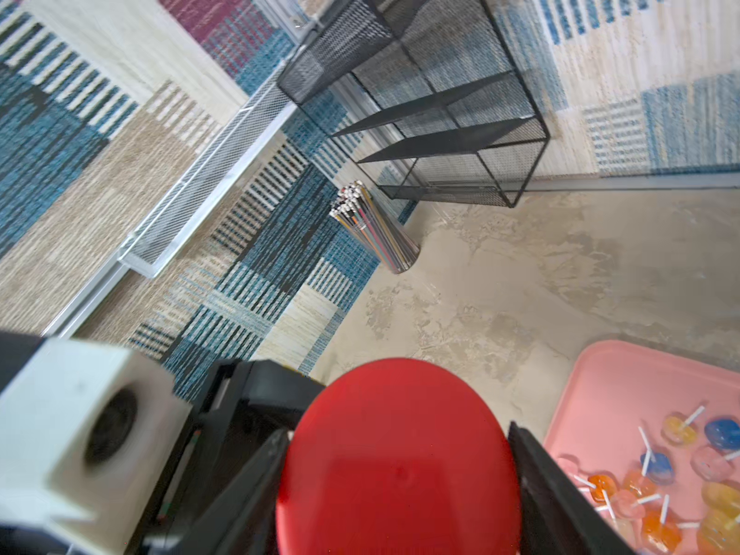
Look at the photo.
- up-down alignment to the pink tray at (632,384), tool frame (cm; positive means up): -14.4
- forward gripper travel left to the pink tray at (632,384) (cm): 17.3
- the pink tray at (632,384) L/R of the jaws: right
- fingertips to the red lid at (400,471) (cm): 1.8
